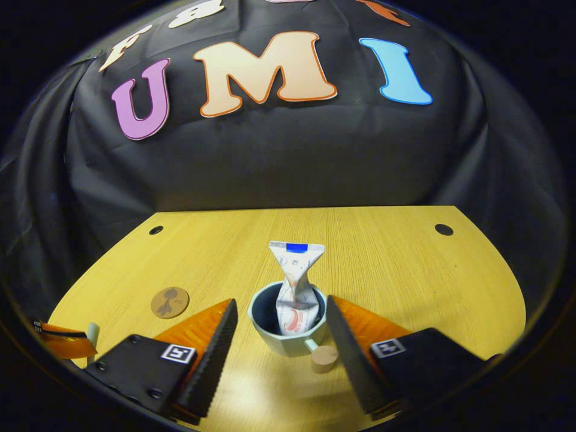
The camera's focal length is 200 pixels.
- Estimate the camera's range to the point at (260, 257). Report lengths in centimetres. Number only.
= 37.9
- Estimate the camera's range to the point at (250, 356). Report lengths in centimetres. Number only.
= 18.7
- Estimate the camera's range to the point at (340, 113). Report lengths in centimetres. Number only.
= 39.4
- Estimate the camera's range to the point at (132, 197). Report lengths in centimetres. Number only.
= 51.8
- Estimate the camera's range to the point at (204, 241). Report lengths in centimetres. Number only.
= 44.6
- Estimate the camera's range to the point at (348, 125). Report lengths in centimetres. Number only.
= 40.8
